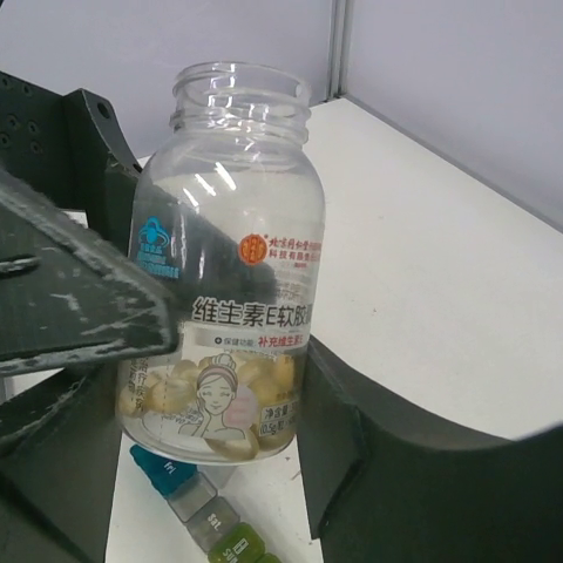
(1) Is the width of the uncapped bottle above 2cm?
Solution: Yes
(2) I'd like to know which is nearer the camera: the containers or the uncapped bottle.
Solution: The uncapped bottle
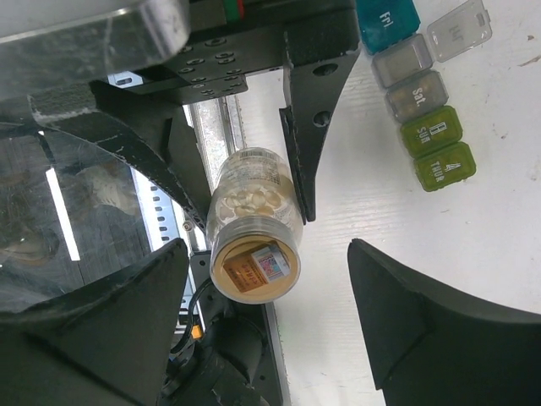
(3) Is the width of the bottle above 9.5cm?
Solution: No
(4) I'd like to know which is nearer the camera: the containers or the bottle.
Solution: The bottle
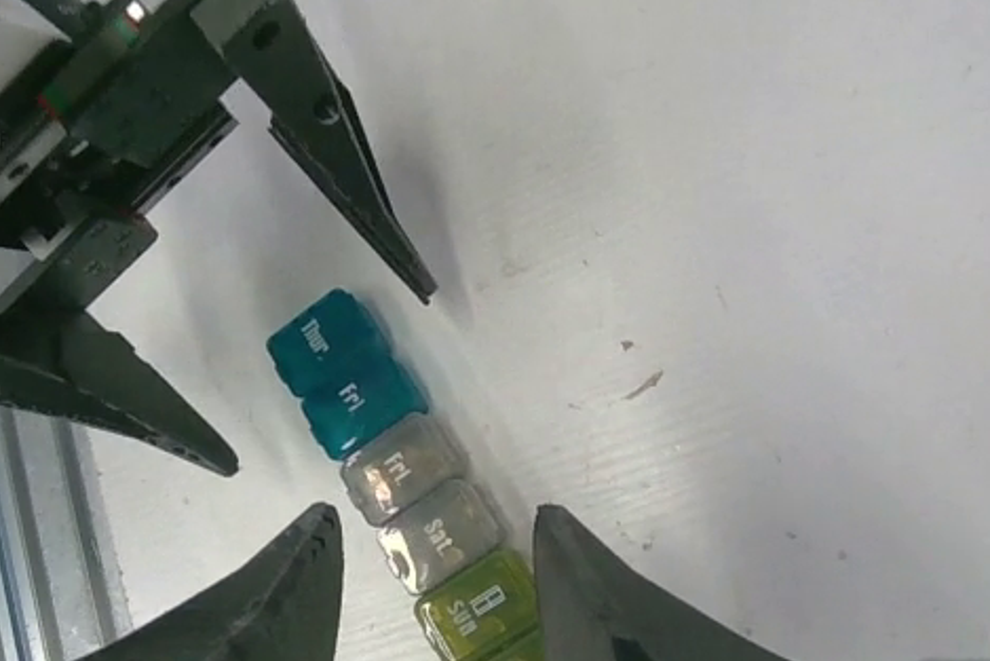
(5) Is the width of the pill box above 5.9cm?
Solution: No
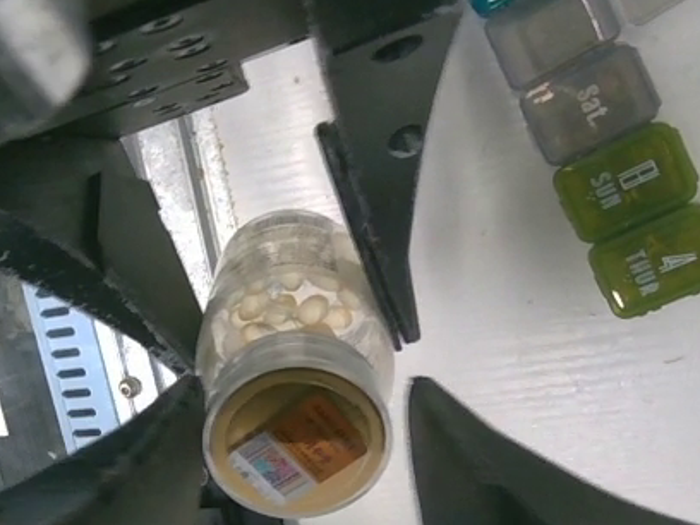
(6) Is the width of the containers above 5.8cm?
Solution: No
